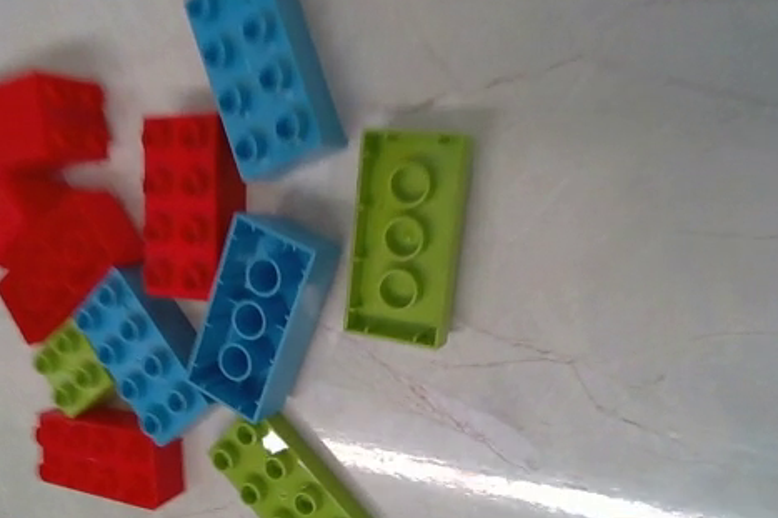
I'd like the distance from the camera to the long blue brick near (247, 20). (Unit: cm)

That's 20.1 cm.

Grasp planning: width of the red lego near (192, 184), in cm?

Probably around 3.5 cm.

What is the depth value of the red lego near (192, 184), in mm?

Roughly 222 mm.

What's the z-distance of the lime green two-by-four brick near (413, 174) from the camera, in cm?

Looks like 19.6 cm.

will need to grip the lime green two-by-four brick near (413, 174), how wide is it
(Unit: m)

Around 0.033 m, I'd say.

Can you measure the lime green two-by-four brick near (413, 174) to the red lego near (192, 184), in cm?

Somewhere around 7.6 cm.

